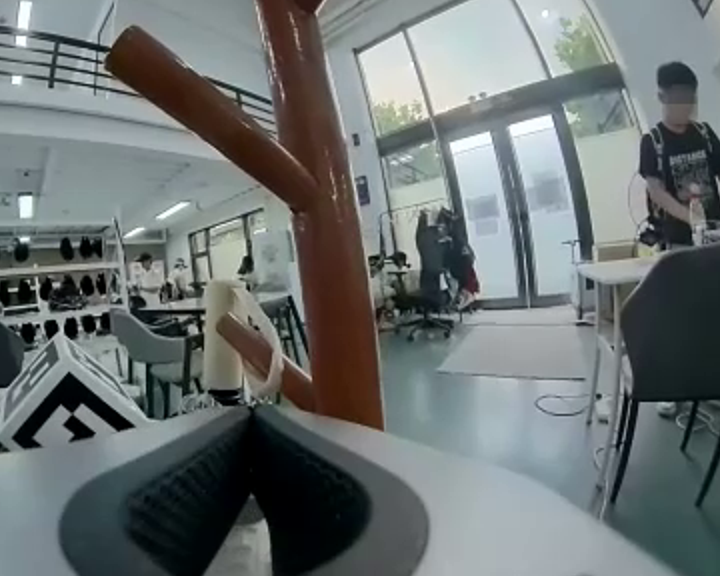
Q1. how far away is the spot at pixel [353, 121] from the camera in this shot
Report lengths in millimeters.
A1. 4212

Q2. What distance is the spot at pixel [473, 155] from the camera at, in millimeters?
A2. 3799

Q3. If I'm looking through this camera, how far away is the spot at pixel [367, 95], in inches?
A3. 164.3

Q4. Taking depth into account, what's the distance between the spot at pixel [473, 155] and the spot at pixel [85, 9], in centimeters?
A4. 575.1

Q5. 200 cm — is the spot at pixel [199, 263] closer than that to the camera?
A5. no

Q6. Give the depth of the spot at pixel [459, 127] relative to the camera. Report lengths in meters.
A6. 3.789

